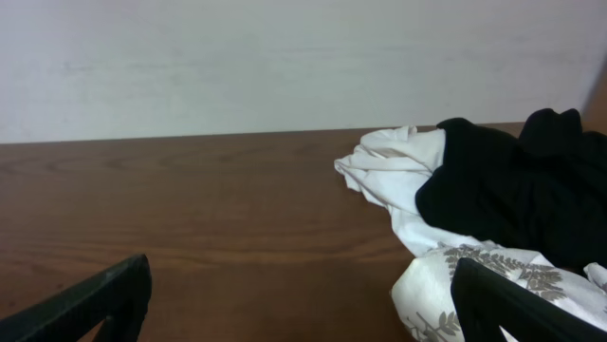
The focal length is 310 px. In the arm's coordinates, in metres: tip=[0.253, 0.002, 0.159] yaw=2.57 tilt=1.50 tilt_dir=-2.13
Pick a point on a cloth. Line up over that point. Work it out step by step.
Cloth: at (393, 161)
Spot straight below the gripper: below the image
Gap right in the image ≈ 0.104 m
Gap up in the image ≈ 0.273 m
Image right, in the arm's axes = (cos(yaw), sin(yaw)) = (cos(2.57), sin(2.57)) = (-0.841, 0.541)
Image up, in the arm's axes = (-sin(yaw), cos(yaw)) = (-0.541, -0.841)
Move = gap right · image right + gap up · image up = 0.104 · (-0.841, 0.541) + 0.273 · (-0.541, -0.841) = (-0.235, -0.173) m
Target = tip + move = (0.253, 0.002) + (-0.235, -0.173) = (0.018, -0.171) m
Distance to move = √((-0.235)² + (-0.173)²) = 0.292 m
Lined up before moving (within 0.02 m)? 0.292 ≥ 0.02, so no
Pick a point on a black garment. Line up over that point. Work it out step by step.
Black garment: at (515, 190)
Spot straight below the gripper: below the image
Gap right in the image ≈ 0.215 m
Gap up in the image ≈ 0.207 m
Image right, in the arm's axes = (cos(yaw), sin(yaw)) = (cos(2.57), sin(2.57)) = (-0.841, 0.541)
Image up, in the arm's axes = (-sin(yaw), cos(yaw)) = (-0.541, -0.841)
Move = gap right · image right + gap up · image up = 0.215 · (-0.841, 0.541) + 0.207 · (-0.541, -0.841) = (-0.293, -0.058) m
Target = tip + move = (0.253, 0.002) + (-0.293, -0.058) = (-0.040, -0.056) m
Distance to move = √((-0.293)² + (-0.058)²) = 0.299 m
Lined up before moving (within 0.02 m)? 0.299 ≥ 0.02, so no
